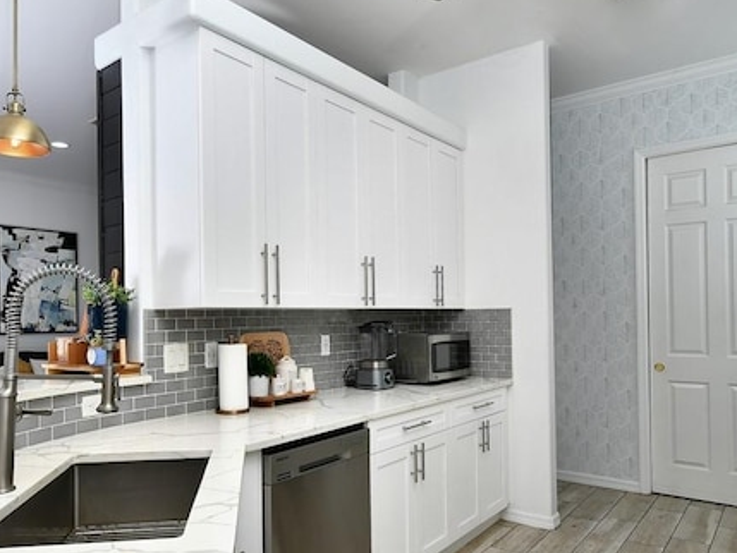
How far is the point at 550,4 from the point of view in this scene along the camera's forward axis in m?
3.30

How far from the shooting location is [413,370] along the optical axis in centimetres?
341

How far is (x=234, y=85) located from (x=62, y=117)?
3.13 meters

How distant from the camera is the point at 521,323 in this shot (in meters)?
3.73

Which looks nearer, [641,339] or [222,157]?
[222,157]

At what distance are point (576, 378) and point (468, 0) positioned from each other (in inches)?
107

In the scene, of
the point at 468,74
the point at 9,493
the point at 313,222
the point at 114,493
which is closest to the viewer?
the point at 9,493

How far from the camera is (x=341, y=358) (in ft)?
11.2

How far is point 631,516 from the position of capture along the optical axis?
3.77 meters

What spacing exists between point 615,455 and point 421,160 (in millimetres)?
2541

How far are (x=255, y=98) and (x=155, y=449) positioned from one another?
1.42 meters

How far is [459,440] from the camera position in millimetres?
3131

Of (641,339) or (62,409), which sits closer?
(62,409)

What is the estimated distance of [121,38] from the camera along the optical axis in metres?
2.38

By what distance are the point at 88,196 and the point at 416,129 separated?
4955 mm

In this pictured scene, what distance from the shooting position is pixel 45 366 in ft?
7.12

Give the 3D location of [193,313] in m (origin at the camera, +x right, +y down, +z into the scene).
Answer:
(-0.76, 0.16, 2.52)

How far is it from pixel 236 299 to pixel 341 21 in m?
1.83

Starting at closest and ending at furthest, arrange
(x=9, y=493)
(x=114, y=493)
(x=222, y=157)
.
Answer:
(x=9, y=493) → (x=114, y=493) → (x=222, y=157)

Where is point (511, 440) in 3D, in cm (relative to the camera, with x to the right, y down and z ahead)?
(86, 100, 368)

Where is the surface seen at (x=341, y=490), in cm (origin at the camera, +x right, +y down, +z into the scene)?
(-11, 82, 226)

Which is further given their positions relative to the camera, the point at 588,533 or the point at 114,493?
the point at 588,533

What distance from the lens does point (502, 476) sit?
3.57 metres
